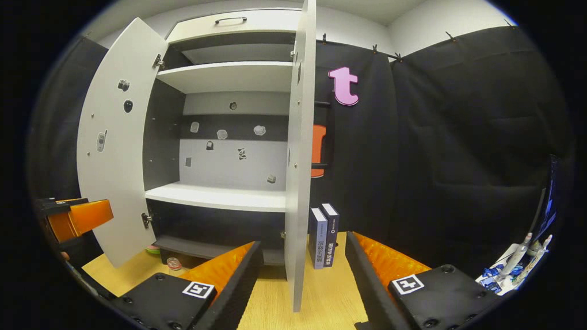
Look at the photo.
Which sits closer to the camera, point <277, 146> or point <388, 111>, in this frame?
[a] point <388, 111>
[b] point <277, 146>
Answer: [b] point <277, 146>
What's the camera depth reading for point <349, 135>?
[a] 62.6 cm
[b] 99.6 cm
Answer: [b] 99.6 cm
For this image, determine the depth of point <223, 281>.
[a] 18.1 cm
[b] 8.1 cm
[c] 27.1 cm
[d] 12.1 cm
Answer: [b] 8.1 cm
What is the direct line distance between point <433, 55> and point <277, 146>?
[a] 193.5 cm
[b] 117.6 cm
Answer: [b] 117.6 cm
